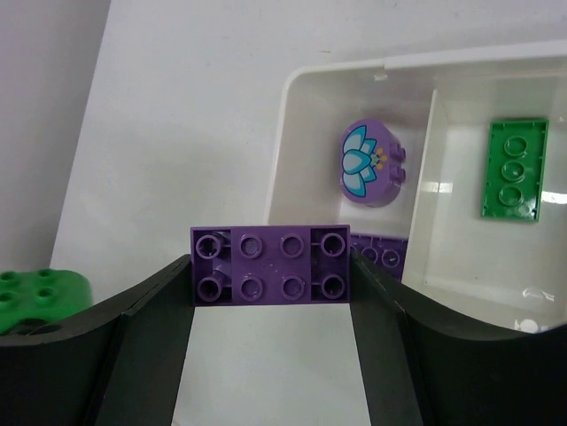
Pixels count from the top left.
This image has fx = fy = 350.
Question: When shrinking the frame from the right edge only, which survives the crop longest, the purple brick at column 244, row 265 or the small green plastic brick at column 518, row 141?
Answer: The purple brick.

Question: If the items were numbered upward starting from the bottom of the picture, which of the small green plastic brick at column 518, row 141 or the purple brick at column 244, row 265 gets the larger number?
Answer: The small green plastic brick.

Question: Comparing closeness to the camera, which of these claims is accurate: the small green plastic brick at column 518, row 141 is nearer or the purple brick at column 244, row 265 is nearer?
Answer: The purple brick is nearer.

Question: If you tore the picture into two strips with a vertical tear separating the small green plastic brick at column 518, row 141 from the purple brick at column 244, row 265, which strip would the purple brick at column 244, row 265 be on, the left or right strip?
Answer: Left.

